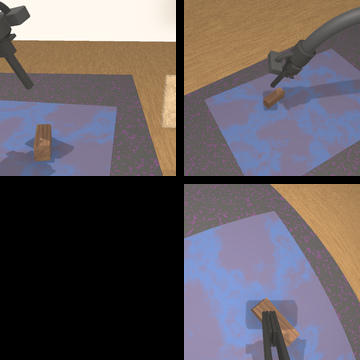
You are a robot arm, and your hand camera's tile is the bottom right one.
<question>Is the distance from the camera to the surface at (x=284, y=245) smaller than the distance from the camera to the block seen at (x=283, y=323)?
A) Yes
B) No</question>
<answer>B)</answer>
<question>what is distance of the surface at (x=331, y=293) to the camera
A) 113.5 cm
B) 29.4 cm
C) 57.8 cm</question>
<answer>B)</answer>
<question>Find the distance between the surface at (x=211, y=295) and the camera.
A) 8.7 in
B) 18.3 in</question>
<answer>A)</answer>
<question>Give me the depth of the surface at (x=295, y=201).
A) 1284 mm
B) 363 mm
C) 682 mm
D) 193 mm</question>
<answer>A)</answer>
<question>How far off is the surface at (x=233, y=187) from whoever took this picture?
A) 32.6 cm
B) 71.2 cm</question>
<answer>A)</answer>
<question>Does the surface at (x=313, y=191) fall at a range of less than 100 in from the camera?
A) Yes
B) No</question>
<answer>A)</answer>
